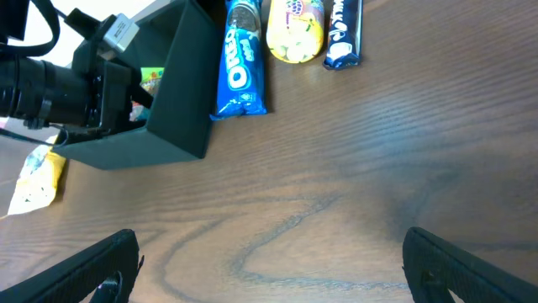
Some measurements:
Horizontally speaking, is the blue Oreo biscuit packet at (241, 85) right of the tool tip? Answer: No.
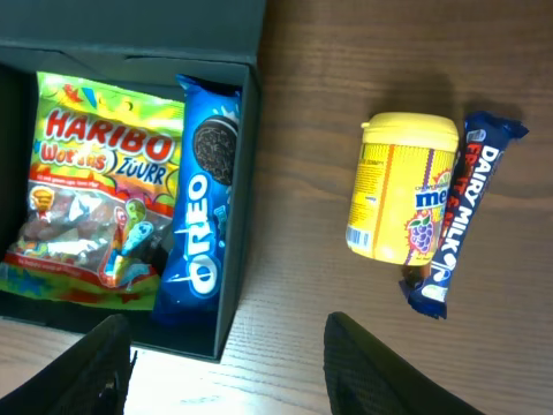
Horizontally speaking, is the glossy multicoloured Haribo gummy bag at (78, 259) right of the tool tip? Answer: No.
